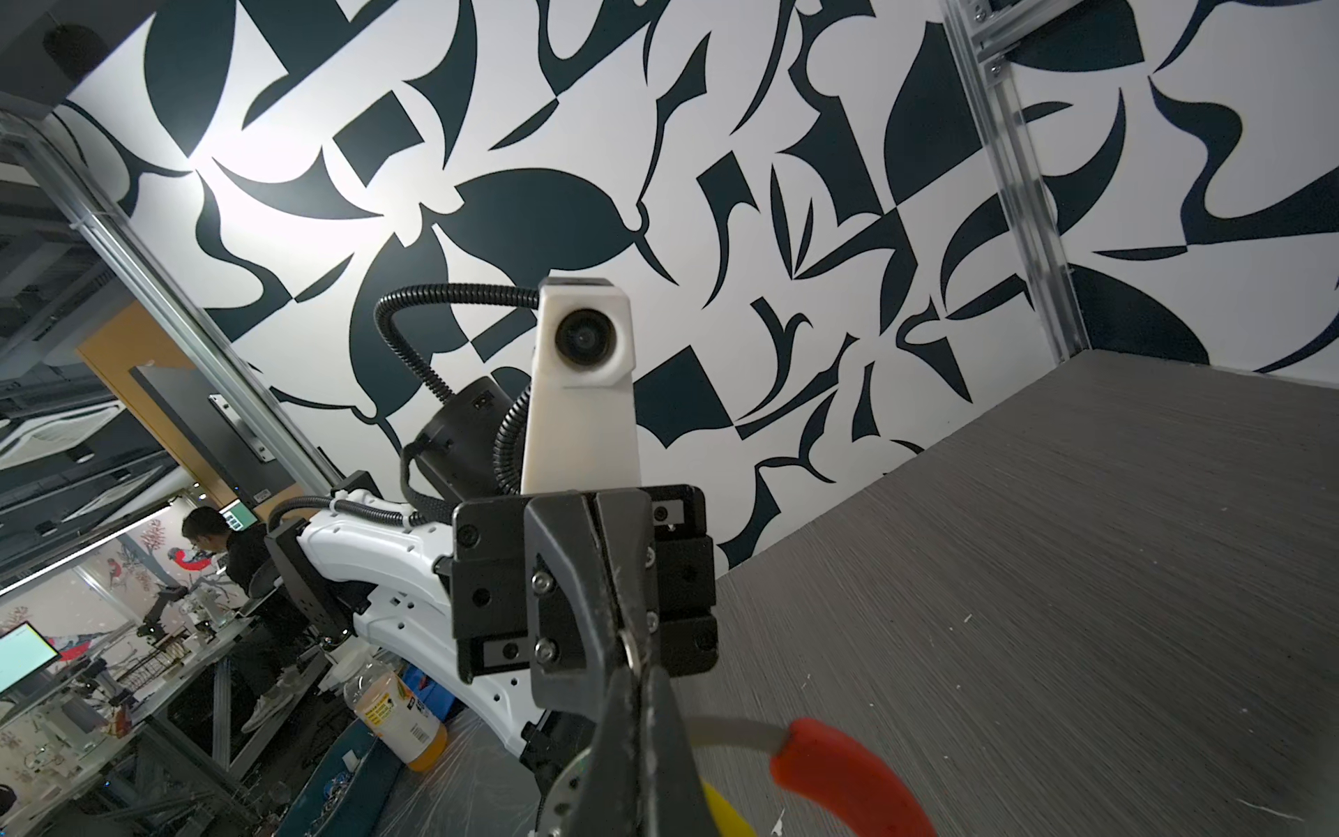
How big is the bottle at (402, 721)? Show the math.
Physical size ≈ 17.3 cm
Edges: (356, 673), (437, 758)
Size in pixels = √((437 - 356)² + (758 - 673)²) = 117 px
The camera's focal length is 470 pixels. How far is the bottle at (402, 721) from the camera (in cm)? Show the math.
Depth = focal length × physical size / size in pixels = 470 × 17.3 / 117 = 69.5 cm
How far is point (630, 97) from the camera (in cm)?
58.8
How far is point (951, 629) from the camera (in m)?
0.440
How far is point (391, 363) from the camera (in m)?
0.660
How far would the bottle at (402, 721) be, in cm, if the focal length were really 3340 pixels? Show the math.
Depth = focal length × physical size / size in pixels = 3340 × 17.3 / 117 = 493.9 cm
